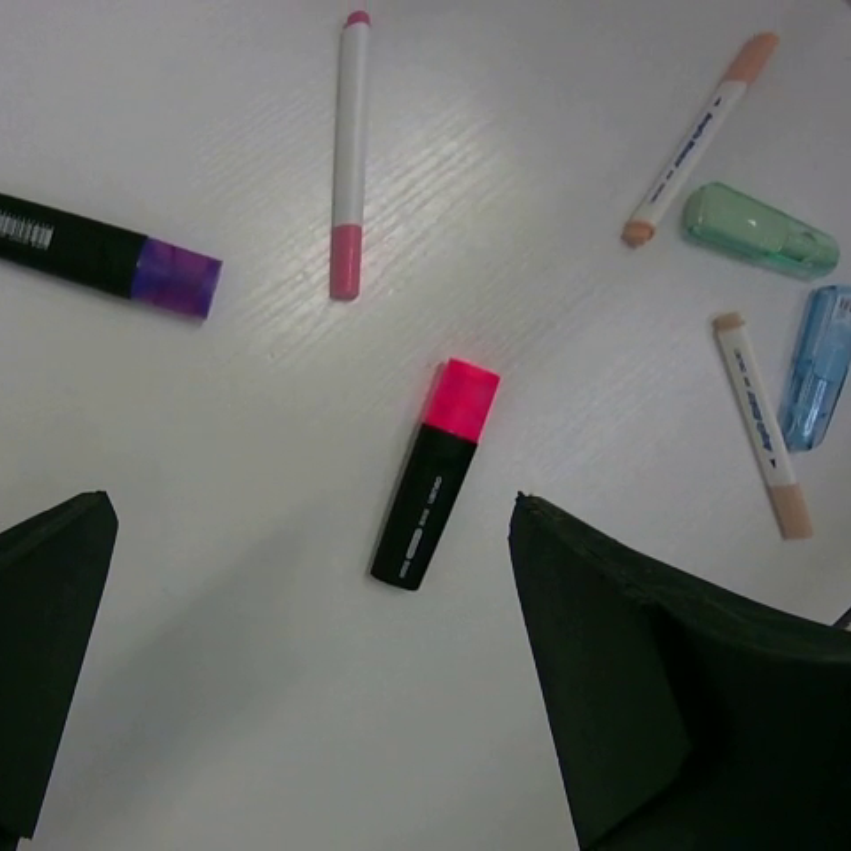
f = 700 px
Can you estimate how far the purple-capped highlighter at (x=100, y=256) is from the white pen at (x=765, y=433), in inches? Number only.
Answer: 13
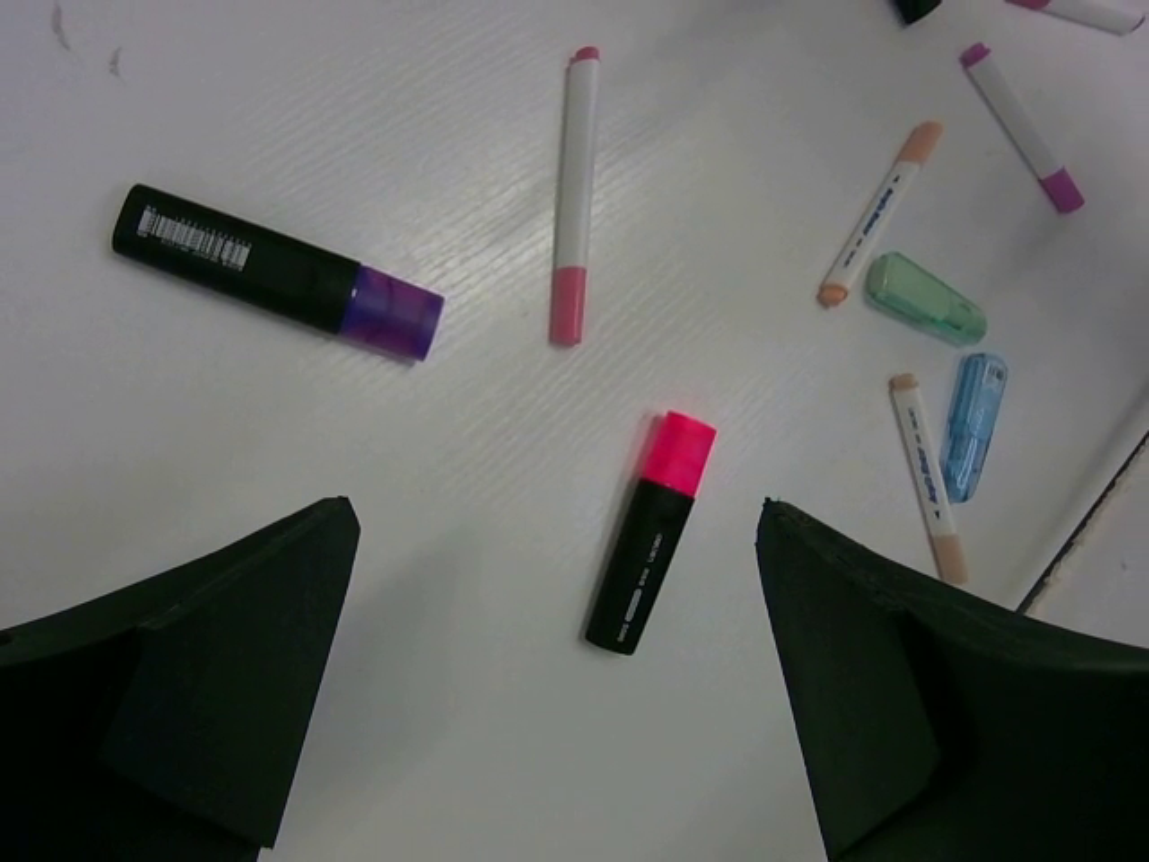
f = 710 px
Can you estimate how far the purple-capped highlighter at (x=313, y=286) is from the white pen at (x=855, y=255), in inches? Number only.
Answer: 10
